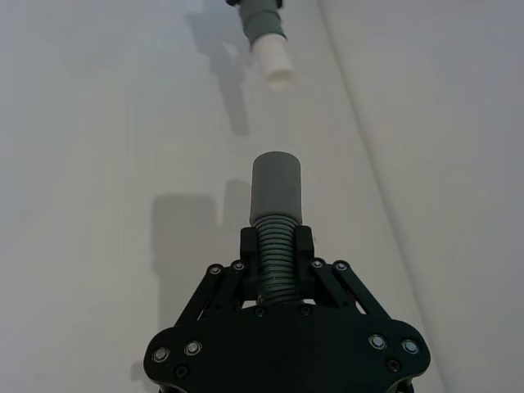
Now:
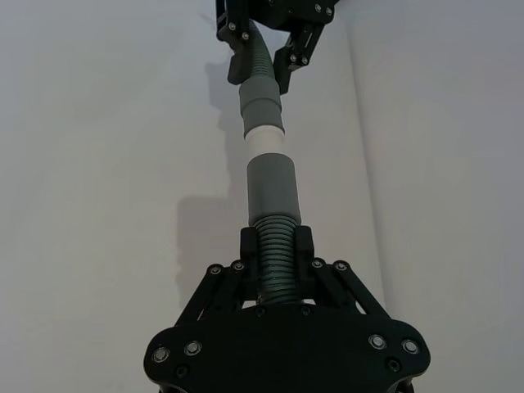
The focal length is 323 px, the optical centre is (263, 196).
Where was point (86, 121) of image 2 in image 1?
[87, 75]
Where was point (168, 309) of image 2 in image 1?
[204, 235]
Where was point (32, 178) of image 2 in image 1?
[52, 130]
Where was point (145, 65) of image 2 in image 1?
[128, 19]
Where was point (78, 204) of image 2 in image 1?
[101, 150]
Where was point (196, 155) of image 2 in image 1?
[196, 98]
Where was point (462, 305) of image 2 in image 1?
[456, 199]
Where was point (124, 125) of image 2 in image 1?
[123, 76]
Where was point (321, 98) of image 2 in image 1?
[297, 38]
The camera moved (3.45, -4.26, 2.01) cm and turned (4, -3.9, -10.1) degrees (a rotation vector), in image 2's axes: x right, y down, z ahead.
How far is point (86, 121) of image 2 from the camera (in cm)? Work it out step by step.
Same point in image 1: (87, 75)
Lens distortion: small
Without the rotation = (87, 75) rotated by (-4, 3.9, 10.1) degrees = (139, 78)
Disparity in x = 139 - 86 = 53 px
Pixels from centre = 139 - 263 = -124 px
Depth = (focal length * move right - pixels from centre * move ahead) / disparity = (323 * 3.45 - (-124) * 2.01) / 53 = (1114.35 - (-249.24)) / 53 = 1363.59 / 53 = 25.7 cm
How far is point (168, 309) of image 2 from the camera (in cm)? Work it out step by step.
Same point in image 1: (204, 235)
Lens distortion: small
Without the rotation = (204, 235) rotated by (-4, 3.9, 10.1) degrees = (218, 248)
Disparity in y = 248 - 309 = -61 px
Pixels from centre = 248 - 196 = 52 px
Depth = (focal length * move down - pixels from centre * move ahead) / disparity = (323 * (-4.26) - 52 * 2.01) / (-61) = (-1375.98 - 104.52) / (-61) = -1480.5 / (-61) = 24.3 cm
